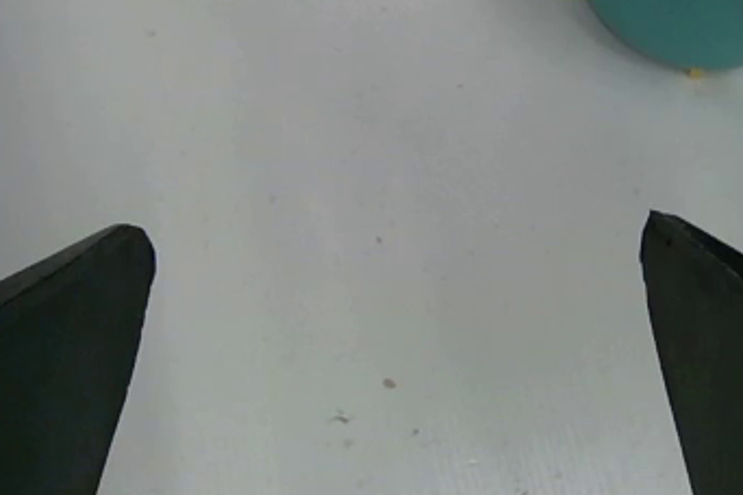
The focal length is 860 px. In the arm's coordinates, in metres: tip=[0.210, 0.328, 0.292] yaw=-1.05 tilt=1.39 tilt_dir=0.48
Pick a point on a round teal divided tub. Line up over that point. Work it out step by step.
Round teal divided tub: pixel (689, 3)
Where the gripper would land: (283, 462)
Error right in the image ~ 0.185 m
Error up in the image ~ 0.217 m
Image right, in the arm's axes = (cos(yaw), sin(yaw)) = (cos(-1.05), sin(-1.05)) = (0.498, -0.867)
Image up, in the arm's axes = (-sin(yaw), cos(yaw)) = (0.867, 0.498)
Move = error right * image right + error up * image up = 0.185 * (0.498, -0.867) + 0.217 * (0.867, 0.498) = (0.280, -0.052) m
Target = tip + move = (0.210, 0.328) + (0.280, -0.052) = (0.490, 0.276) m
Distance to move = sqrt(0.280**2 + (-0.052)**2) = 0.285 m
Lined up before the move (within 0.02 m)? 0.285 >= 0.02, so no
